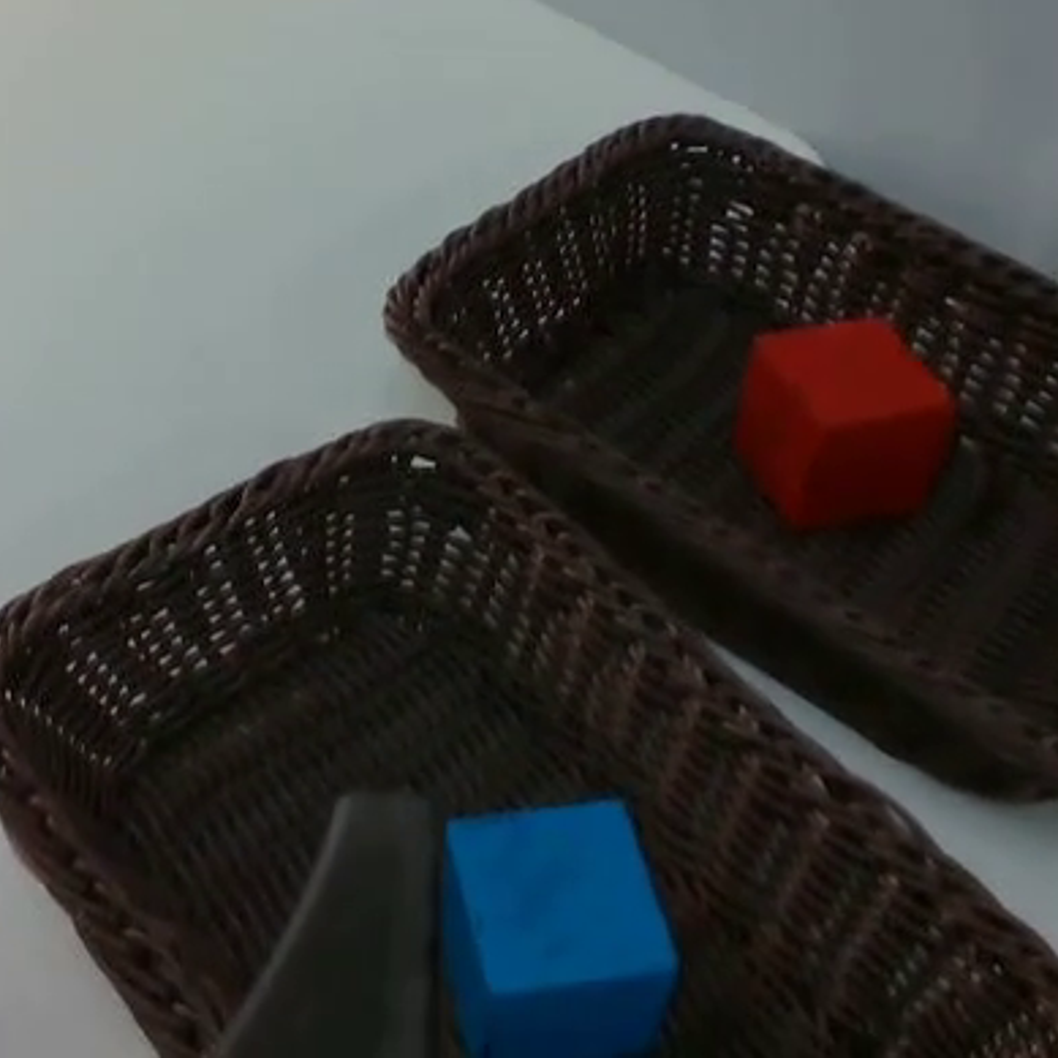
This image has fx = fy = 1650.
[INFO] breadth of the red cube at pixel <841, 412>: 7.5 centimeters
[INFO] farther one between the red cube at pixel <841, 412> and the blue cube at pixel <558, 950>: the red cube
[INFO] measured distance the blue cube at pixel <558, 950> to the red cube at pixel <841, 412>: 21.7 centimeters
